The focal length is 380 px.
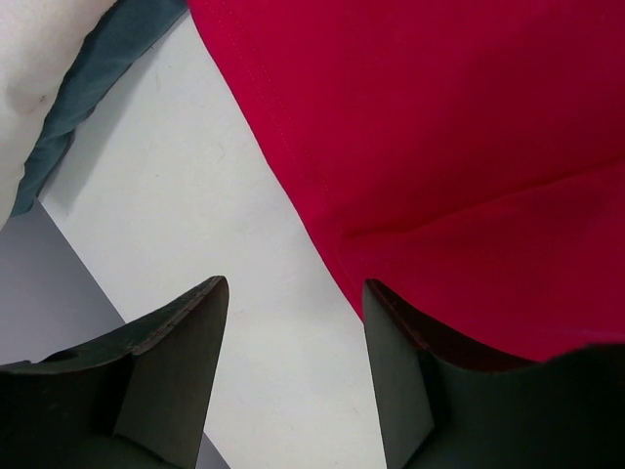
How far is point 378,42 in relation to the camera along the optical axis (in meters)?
0.15

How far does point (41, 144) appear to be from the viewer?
9.07 inches

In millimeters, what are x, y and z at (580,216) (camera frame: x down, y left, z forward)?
(-9, -100, 139)

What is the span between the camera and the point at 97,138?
250mm

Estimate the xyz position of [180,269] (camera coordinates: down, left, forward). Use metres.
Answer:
(0.020, 0.090, 0.267)

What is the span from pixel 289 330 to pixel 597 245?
0.17 metres

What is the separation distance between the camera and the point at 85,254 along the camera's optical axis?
0.32 m

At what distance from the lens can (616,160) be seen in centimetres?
12.9

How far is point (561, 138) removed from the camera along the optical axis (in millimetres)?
134

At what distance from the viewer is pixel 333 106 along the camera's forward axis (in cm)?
16.8

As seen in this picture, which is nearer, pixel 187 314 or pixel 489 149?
pixel 187 314

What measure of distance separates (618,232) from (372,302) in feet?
0.31

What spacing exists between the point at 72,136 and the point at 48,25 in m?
0.13

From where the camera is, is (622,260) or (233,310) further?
(233,310)

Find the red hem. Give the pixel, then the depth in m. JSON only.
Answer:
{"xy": [469, 148], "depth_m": 0.149}

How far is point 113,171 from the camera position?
0.26 metres

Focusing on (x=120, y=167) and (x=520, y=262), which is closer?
(x=520, y=262)

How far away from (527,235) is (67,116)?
9.68 inches
